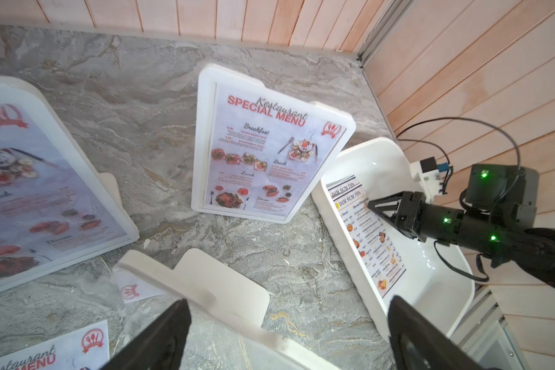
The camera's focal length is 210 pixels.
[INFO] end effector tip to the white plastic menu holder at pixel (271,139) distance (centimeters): 18
